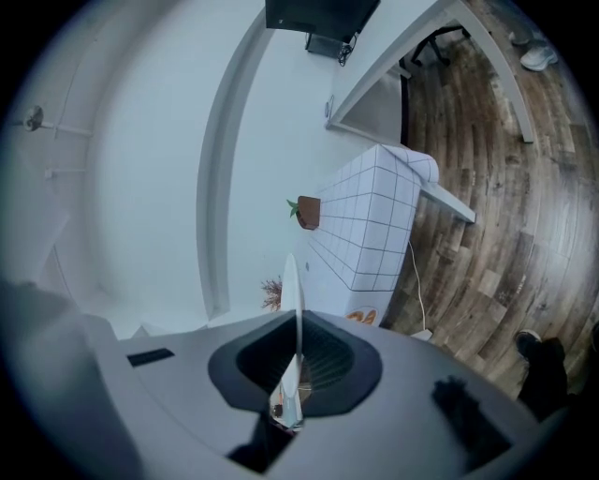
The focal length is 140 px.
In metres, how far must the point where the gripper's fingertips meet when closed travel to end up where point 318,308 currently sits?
0.511

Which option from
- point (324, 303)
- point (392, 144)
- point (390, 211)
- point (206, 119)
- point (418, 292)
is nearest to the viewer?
point (390, 211)

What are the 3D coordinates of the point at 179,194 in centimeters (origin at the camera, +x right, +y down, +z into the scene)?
(-74.9, -27.0, 69.1)

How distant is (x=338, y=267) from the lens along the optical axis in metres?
0.437

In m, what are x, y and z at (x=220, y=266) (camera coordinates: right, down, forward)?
(-0.620, 0.219, 0.993)

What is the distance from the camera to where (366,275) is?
13.16 inches

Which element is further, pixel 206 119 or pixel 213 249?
pixel 213 249

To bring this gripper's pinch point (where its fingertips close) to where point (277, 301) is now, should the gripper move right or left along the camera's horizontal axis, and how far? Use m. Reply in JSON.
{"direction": "left", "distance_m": 0.137}

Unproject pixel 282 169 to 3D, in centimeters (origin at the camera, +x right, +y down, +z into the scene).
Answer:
(-12.4, -45.7, 87.6)

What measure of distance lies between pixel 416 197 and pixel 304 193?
710 millimetres

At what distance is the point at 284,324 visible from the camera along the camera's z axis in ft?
0.287

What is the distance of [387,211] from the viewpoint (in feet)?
1.014

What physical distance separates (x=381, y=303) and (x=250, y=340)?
42.3 cm

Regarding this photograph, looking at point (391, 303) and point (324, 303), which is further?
point (391, 303)

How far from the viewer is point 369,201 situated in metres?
0.309

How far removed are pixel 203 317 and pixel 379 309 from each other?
1.244 m

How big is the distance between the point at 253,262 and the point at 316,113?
116.8cm

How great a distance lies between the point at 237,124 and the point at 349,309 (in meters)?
1.189

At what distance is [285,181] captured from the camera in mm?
900

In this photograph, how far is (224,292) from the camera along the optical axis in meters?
1.053

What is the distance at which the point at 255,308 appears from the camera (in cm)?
112.5

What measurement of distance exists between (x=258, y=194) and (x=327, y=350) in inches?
37.38

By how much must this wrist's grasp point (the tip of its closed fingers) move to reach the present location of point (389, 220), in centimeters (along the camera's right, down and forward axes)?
(22.7, -9.6, 20.8)

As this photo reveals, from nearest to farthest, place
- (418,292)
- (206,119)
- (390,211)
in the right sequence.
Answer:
(390,211)
(206,119)
(418,292)

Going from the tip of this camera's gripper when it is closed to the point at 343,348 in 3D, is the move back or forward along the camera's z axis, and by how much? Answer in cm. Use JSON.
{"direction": "back", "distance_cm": 4.3}

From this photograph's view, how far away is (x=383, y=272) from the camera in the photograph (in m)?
0.340

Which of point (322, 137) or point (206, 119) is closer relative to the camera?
point (206, 119)
